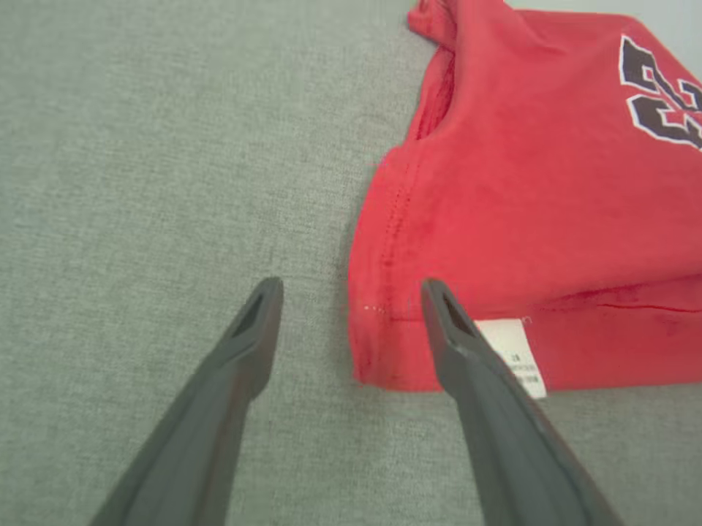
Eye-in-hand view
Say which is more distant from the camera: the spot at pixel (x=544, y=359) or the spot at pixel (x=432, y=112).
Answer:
the spot at pixel (x=432, y=112)
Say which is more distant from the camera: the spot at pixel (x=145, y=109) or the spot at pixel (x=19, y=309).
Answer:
the spot at pixel (x=145, y=109)
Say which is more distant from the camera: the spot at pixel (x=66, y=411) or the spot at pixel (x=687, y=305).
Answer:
the spot at pixel (x=687, y=305)
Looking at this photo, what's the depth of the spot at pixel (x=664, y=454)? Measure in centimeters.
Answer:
approximately 14.9 centimetres
